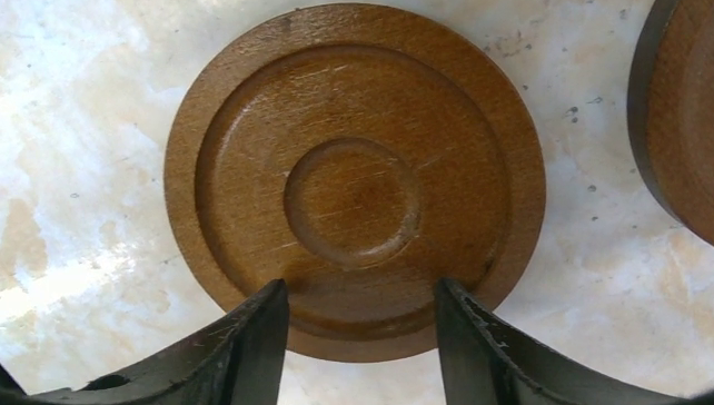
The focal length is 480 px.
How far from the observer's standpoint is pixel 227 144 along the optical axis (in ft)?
0.46

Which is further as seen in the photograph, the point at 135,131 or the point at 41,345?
the point at 41,345

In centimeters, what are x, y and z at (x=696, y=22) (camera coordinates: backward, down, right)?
(-11.5, -4.4, 8.3)

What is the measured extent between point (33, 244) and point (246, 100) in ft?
0.31

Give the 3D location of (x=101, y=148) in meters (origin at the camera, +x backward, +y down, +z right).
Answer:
(-0.150, -0.016, -0.078)

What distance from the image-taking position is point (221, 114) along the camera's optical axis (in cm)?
13.8

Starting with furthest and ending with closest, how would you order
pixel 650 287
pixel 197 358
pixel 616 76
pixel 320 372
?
1. pixel 320 372
2. pixel 650 287
3. pixel 616 76
4. pixel 197 358

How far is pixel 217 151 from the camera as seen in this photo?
14.2 cm

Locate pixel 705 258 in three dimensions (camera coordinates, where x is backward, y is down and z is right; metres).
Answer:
(-0.148, 0.018, 0.112)

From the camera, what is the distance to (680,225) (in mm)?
145

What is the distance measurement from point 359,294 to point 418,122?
5.8cm

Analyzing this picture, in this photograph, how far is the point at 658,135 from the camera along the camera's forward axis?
0.12 meters

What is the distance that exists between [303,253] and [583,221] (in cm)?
8.8

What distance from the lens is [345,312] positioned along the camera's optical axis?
157 millimetres

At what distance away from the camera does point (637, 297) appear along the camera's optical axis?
0.15m

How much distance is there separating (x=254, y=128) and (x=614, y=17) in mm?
102

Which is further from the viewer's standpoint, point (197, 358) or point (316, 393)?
point (316, 393)

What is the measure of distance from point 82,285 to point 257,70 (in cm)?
10.1

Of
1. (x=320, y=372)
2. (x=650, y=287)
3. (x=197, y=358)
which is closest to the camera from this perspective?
(x=197, y=358)

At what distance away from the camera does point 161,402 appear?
0.06 m

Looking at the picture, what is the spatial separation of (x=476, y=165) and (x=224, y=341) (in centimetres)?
8.3

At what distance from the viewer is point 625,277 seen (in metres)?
0.15

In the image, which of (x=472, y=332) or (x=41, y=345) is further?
(x=41, y=345)
